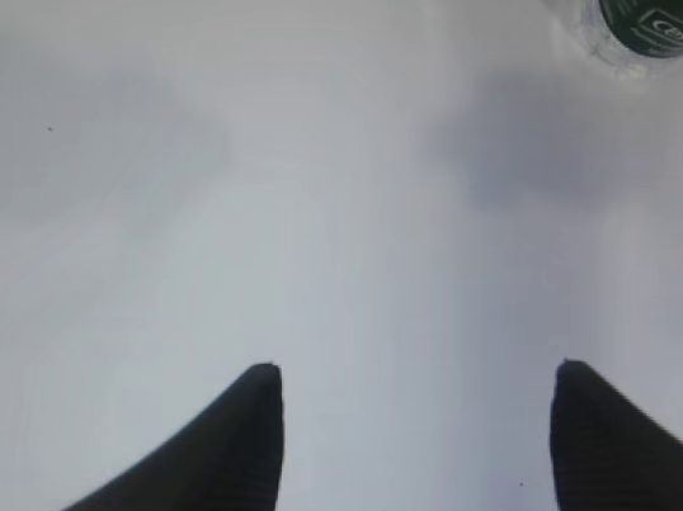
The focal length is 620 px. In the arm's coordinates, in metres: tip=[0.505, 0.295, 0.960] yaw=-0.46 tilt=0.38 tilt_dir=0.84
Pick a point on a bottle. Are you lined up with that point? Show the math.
Bottle: pixel (673, 12)
Spot straight below the gripper: (370, 308)
Offset right in the image ≈ 0.115 m
Offset up in the image ≈ 0.125 m
Image right, in the arm's axes = (cos(yaw), sin(yaw)) = (cos(-0.46), sin(-0.46)) = (0.896, -0.444)
Image up, in the arm's axes = (-sin(yaw), cos(yaw)) = (0.444, 0.896)
Move = offset right × image right + offset up × image up = 0.115 × (0.896, -0.444) + 0.125 × (0.444, 0.896) = (0.159, 0.061) m
Goal = tip + move = (0.505, 0.295) + (0.159, 0.061) = (0.664, 0.356) m
Length of the move = √(0.159² + 0.061²) = 0.170 m
Lined up (within 0.02 m)? 0.170 ≥ 0.02, so no
